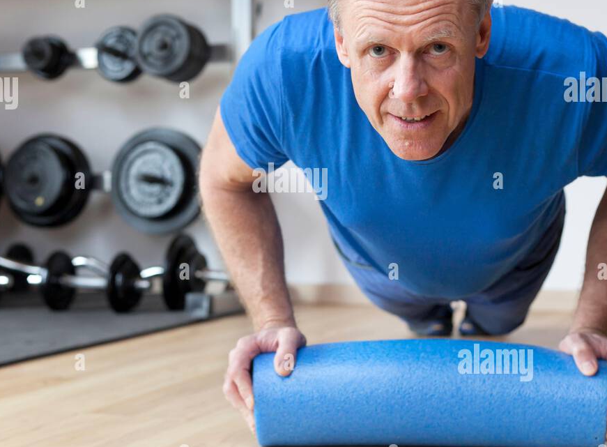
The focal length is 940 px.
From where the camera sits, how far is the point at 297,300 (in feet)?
11.9

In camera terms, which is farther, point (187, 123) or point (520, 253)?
point (187, 123)

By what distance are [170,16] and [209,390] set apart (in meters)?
1.82

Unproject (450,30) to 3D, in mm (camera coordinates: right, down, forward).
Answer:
(186, -244, 1188)

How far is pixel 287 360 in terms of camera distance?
4.62 feet

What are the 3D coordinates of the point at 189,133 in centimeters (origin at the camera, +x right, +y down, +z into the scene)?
(-45, -36, 375)

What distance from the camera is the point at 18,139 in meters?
4.02

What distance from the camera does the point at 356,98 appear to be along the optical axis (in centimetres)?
134

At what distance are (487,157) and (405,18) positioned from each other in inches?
13.1

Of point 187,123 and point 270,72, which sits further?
point 187,123

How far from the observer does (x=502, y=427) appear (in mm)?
1375

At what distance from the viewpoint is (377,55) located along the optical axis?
1.22m

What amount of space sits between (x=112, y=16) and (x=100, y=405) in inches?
93.8

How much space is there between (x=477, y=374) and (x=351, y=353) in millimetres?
188

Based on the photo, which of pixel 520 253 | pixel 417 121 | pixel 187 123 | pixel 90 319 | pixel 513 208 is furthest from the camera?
pixel 187 123

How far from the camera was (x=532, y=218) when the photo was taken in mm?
1616

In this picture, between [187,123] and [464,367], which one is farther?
[187,123]

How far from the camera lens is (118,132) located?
12.6 feet

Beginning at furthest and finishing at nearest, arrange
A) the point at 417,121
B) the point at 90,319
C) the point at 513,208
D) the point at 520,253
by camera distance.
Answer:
the point at 90,319, the point at 520,253, the point at 513,208, the point at 417,121

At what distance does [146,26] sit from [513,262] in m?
2.02

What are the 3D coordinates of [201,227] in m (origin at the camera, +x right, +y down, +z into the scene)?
(-0.41, 0.02, 3.74)

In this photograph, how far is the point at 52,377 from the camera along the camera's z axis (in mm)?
2087

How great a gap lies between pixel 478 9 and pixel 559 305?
227cm
